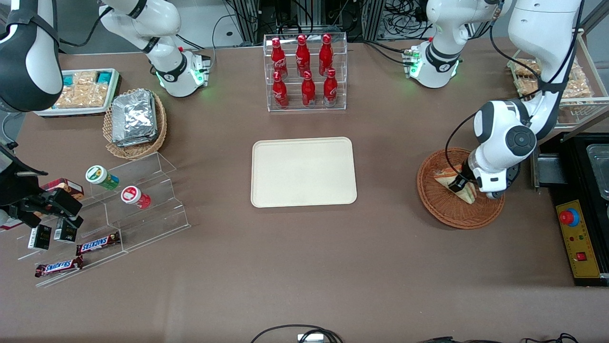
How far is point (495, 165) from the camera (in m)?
0.775
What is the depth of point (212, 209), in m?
1.114
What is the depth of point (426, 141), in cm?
117.0
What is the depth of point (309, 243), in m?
1.048
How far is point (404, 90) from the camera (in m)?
1.262
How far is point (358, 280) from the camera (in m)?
0.997
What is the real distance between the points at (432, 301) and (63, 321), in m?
1.157
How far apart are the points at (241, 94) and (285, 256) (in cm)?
68.3
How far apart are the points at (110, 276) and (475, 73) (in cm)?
155.2
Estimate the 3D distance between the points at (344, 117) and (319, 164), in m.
0.226
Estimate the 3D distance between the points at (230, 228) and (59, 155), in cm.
76.5
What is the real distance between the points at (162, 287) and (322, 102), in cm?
86.8
